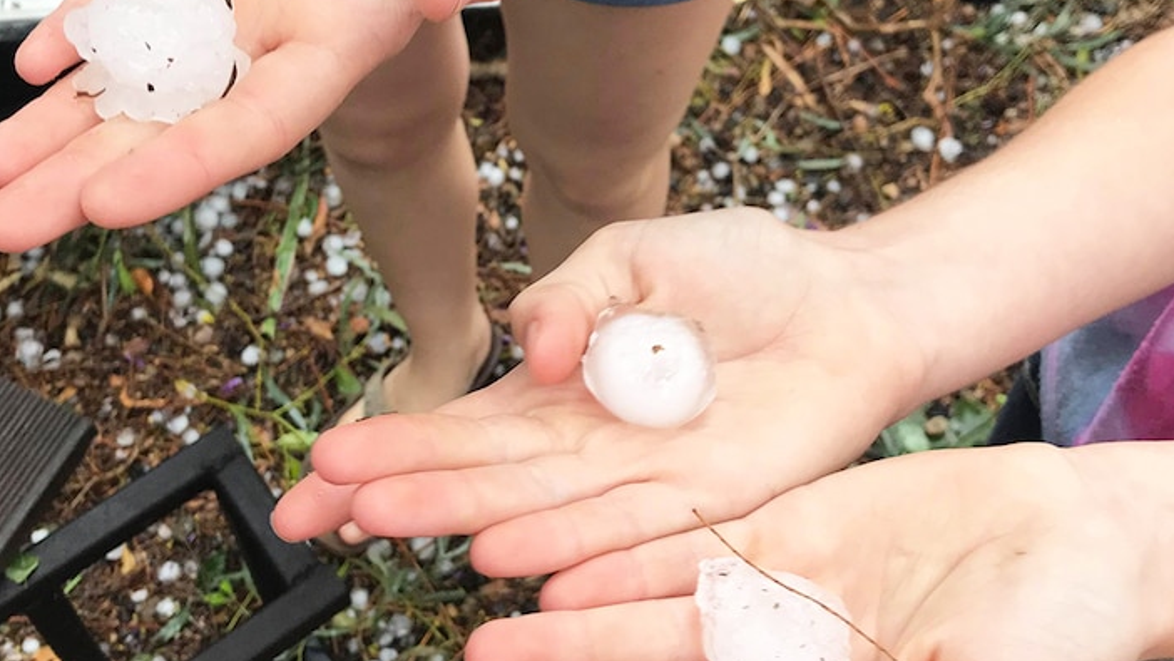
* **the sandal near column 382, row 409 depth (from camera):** 1323mm.
